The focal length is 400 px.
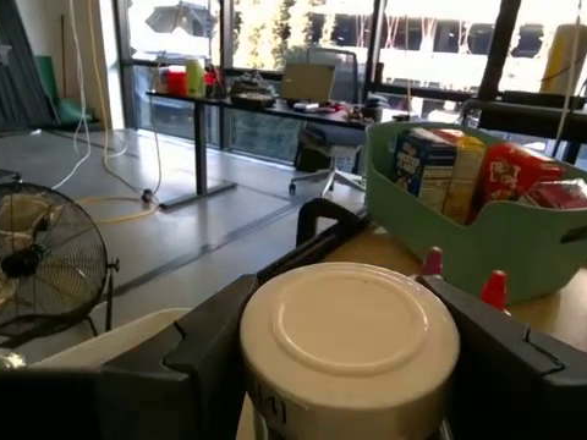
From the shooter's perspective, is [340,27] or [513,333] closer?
[513,333]

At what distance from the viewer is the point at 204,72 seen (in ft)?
7.794

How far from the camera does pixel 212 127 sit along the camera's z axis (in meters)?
4.388

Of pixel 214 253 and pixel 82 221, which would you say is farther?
pixel 214 253

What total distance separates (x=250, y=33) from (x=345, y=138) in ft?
5.152

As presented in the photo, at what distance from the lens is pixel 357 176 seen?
3.129 m

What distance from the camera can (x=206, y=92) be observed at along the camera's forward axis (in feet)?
7.810

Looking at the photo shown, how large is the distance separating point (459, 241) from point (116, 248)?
7.121 ft

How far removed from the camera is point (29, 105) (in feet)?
12.945

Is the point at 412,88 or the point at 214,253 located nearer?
the point at 214,253

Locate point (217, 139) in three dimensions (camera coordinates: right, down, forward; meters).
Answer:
(-0.845, -0.886, 4.407)

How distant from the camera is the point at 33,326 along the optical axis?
144.2cm

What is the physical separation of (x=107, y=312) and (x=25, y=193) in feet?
1.661

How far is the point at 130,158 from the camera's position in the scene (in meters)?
3.825

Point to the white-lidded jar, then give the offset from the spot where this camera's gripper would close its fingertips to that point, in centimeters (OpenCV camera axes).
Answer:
[333,336], offset (-0.4, 0.2, -3.3)

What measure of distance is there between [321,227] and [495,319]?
47.8 centimetres

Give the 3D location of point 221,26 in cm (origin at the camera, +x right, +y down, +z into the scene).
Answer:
(-67.5, -183.3, 375.3)

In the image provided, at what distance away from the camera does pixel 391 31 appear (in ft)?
10.380
